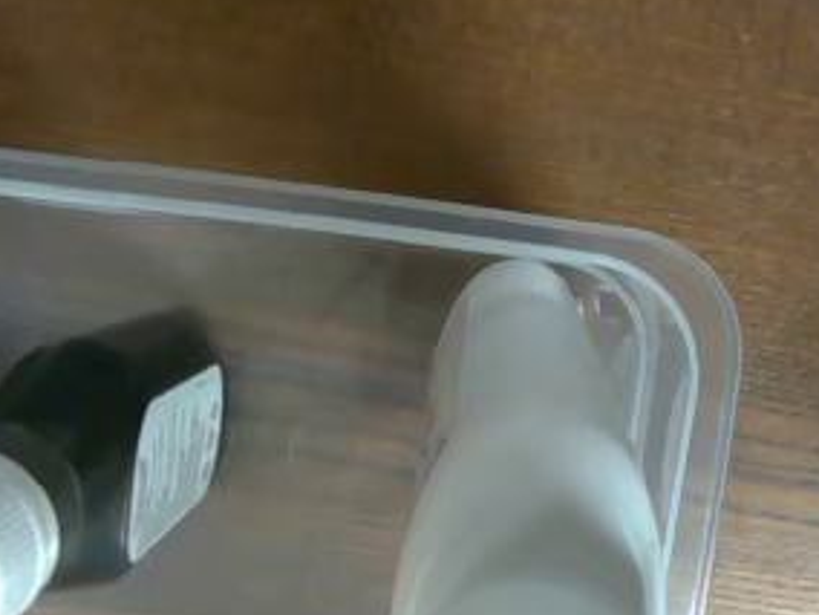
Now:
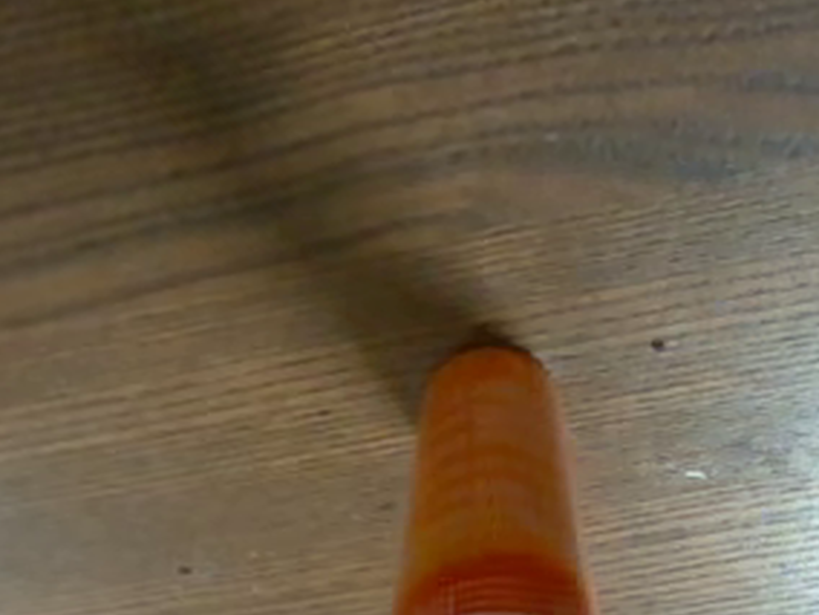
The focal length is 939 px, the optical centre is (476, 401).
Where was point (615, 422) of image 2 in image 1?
out of view
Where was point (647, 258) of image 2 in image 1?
out of view
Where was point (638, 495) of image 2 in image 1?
out of view
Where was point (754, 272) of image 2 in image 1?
out of view
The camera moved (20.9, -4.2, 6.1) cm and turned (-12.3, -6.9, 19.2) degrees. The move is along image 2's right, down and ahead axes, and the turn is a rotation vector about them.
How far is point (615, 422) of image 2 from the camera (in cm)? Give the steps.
In image 1: out of view, so can't triangulate
Depth by eye: about 18.9 cm
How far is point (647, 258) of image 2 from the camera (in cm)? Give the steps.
In image 1: out of view, so can't triangulate
Depth by eye: about 17.5 cm
